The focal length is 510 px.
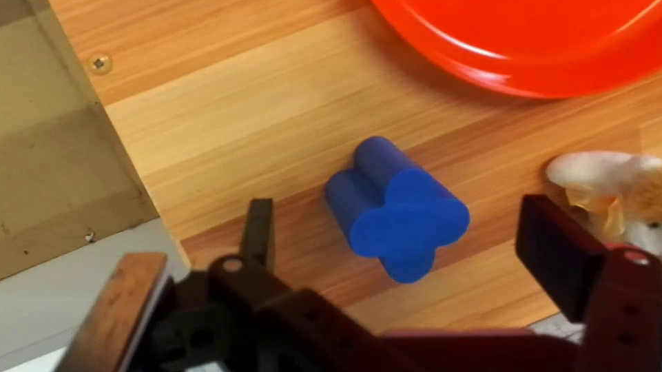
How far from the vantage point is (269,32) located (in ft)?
0.586

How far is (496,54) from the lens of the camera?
0.638ft

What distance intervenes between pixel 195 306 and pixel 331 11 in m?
0.117

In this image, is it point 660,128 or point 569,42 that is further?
point 660,128

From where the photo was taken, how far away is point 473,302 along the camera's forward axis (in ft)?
0.782

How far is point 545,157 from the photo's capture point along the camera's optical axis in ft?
0.715

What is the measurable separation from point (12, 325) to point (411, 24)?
239 mm

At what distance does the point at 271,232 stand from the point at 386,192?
0.155 ft

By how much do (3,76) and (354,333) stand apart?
254 mm

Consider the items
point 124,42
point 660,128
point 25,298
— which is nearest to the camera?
point 124,42

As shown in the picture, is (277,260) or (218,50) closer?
(218,50)

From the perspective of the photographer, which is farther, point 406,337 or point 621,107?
point 621,107

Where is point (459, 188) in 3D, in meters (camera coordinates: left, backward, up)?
(-0.054, -0.216, -0.001)

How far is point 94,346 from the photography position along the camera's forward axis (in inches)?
3.50

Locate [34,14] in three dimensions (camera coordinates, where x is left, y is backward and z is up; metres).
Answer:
(0.149, -0.246, 0.086)

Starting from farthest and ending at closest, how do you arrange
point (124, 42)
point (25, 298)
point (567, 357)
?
point (25, 298)
point (124, 42)
point (567, 357)

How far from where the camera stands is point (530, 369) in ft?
0.297

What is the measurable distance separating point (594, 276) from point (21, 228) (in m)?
0.300

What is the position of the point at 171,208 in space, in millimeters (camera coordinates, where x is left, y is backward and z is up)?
(62, -196, -9)

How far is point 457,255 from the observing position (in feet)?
0.748

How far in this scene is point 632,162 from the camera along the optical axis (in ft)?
0.631

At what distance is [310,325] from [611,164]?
0.160 m

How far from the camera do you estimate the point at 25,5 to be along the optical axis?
243mm
